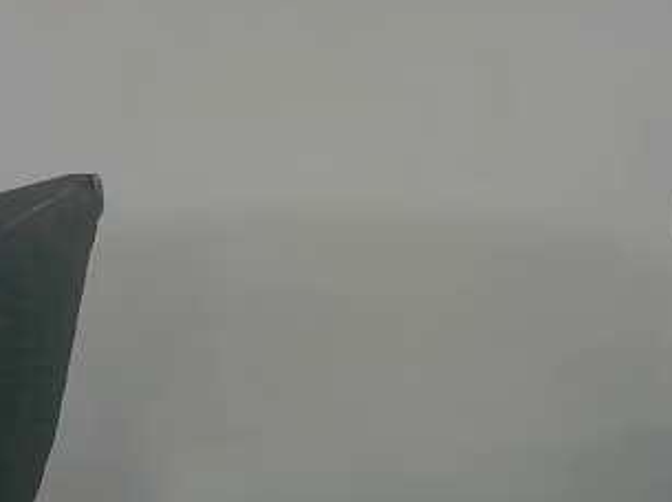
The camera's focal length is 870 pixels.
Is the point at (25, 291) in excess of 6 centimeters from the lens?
Yes.
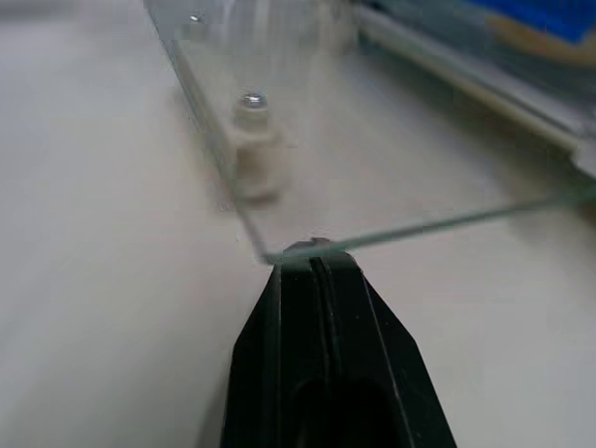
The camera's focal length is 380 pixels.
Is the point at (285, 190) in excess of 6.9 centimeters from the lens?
Yes.
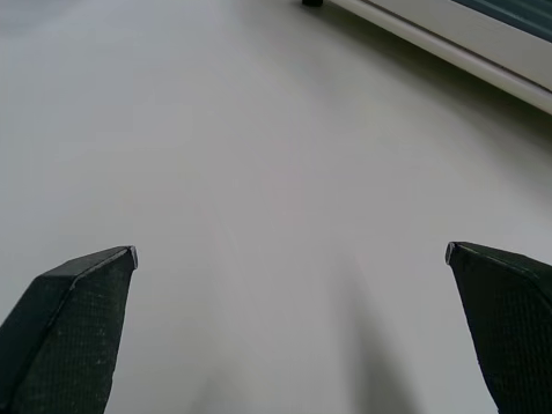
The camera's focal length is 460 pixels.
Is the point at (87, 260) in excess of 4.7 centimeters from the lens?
Yes.
